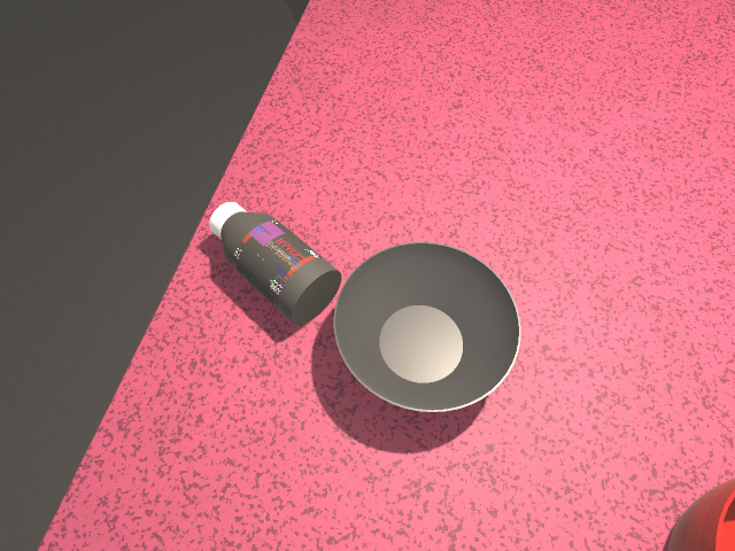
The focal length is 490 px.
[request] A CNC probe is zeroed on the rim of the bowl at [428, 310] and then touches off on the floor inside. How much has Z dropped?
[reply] 1.6 inches
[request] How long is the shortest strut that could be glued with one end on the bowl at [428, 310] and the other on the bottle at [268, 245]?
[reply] 0.5 inches
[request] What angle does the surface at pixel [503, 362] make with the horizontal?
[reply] 61 deg
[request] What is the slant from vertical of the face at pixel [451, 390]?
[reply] 41 deg
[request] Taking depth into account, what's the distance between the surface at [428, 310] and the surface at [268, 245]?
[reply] 5.1 inches
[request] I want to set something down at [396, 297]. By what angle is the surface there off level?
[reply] 46 deg
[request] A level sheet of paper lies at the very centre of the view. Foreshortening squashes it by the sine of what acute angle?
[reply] 59 deg
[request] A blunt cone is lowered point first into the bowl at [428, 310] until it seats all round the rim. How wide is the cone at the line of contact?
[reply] 4.8 inches
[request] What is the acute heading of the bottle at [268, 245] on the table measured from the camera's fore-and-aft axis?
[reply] 46 deg
